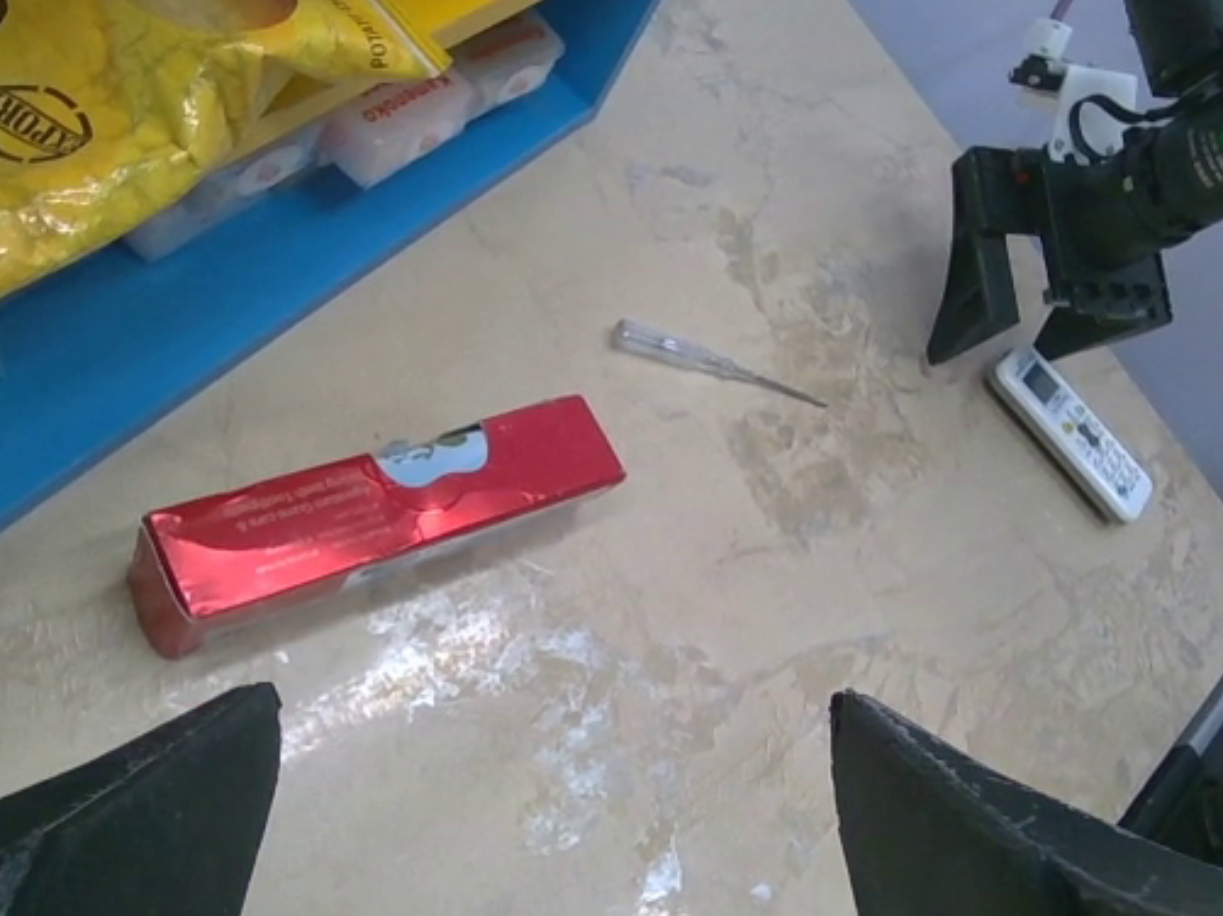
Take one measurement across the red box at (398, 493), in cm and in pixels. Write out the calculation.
True span ≈ 18.7 cm
Endpoints: (136, 596), (592, 418)
Span in pixels = √((592 - 136)² + (596 - 418)²) = 490 px
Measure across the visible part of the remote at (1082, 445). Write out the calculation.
True span ≈ 13.1 cm
Endpoints: (1006, 359), (1141, 513)
Span in pixels = √((1141 - 1006)² + (513 - 359)²) = 205 px
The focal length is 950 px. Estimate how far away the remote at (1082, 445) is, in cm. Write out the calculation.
Distance = focal length × true span / span in pixels = 950 × 13.1 / 205 = 60.7 cm
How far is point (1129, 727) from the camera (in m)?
0.548
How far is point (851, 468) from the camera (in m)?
0.530
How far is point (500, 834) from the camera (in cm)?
36.3
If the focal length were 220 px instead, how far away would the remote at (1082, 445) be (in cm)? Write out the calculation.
Distance = focal length × true span / span in pixels = 220 × 13.1 / 205 = 14.1 cm
